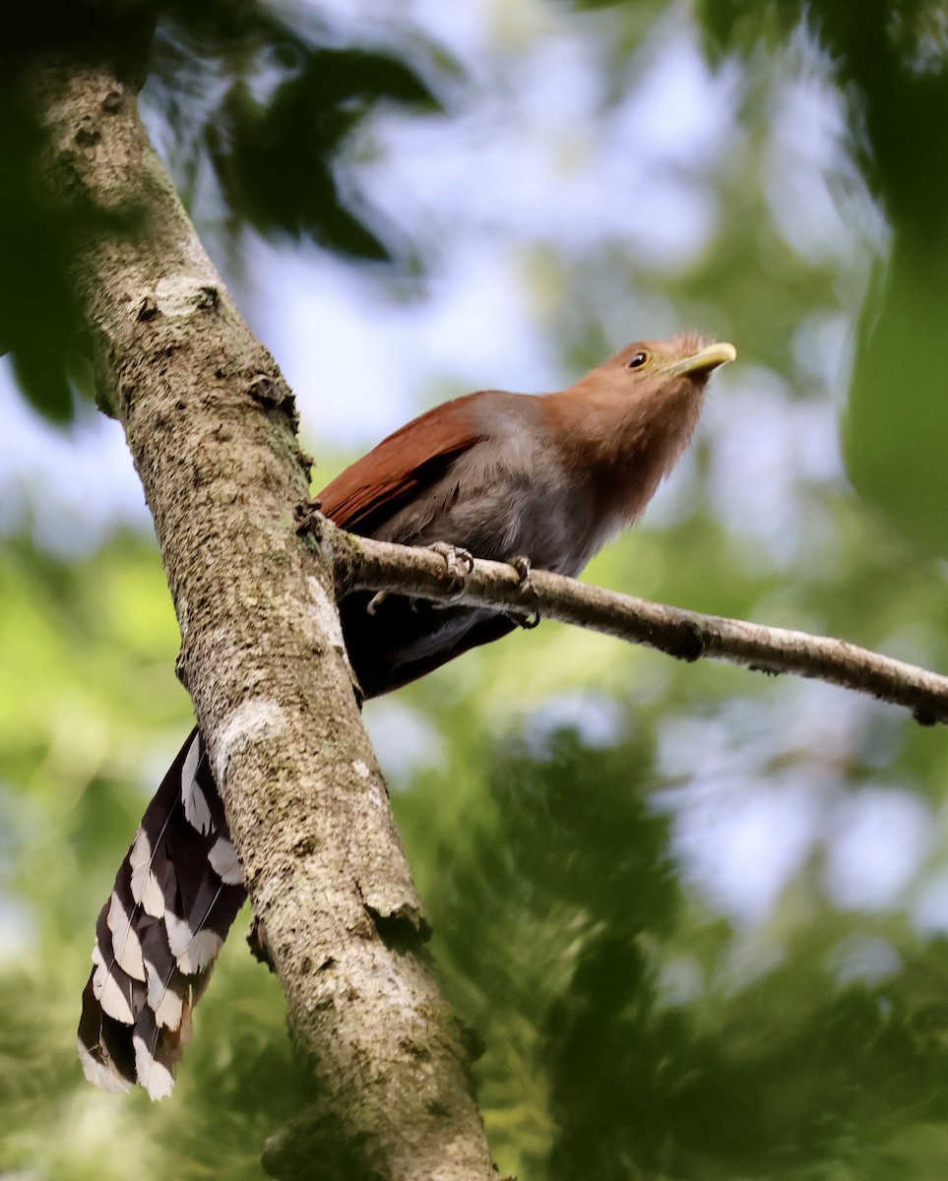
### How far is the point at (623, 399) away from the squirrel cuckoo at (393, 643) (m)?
around 0.155 metres

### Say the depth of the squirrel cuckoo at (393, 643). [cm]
around 74.1 centimetres

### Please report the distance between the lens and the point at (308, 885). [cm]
around 43.2 centimetres

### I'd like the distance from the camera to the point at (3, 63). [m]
around 0.324 metres

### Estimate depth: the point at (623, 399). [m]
around 0.804 metres

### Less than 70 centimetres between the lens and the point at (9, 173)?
yep

